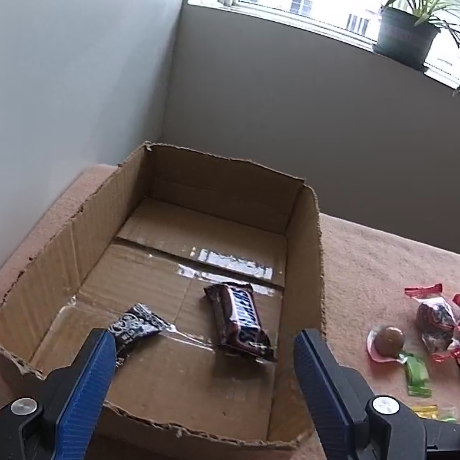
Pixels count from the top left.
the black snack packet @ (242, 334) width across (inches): 1.1
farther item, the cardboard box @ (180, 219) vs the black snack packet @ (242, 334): cardboard box
